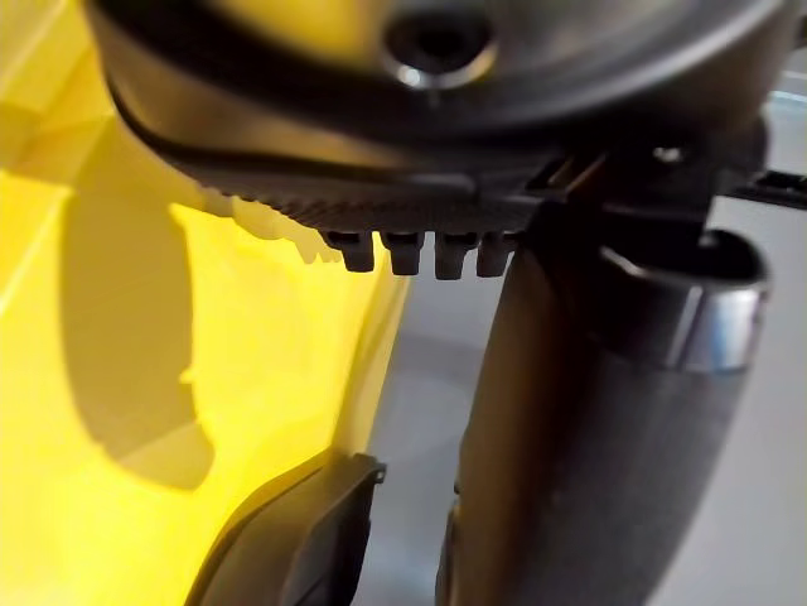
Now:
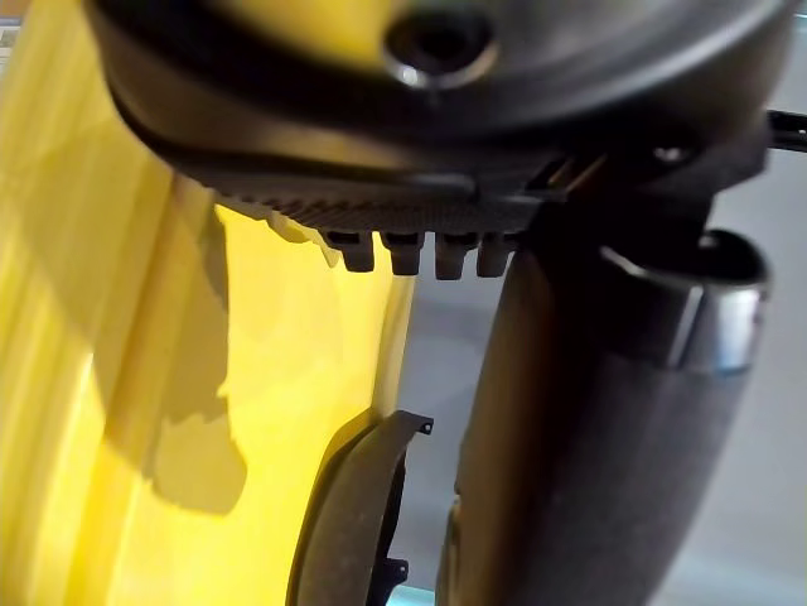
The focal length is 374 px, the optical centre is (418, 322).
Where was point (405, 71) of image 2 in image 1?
moved
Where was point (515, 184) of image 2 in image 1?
on the gripper
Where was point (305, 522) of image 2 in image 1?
[228, 533]
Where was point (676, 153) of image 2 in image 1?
on the gripper
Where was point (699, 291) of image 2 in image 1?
on the gripper
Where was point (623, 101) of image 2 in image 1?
on the gripper
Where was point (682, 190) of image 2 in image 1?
on the gripper
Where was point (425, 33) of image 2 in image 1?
on the gripper
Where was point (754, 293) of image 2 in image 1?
on the gripper
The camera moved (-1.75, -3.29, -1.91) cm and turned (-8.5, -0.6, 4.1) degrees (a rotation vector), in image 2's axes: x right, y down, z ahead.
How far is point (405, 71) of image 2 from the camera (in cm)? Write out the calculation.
Same point in image 1: it moved, so can't triangulate
Depth by eye: about 4.0 cm
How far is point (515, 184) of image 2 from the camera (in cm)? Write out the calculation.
Same point in image 1: it moves with the camera, so can't triangulate
Depth by eye: about 5.1 cm
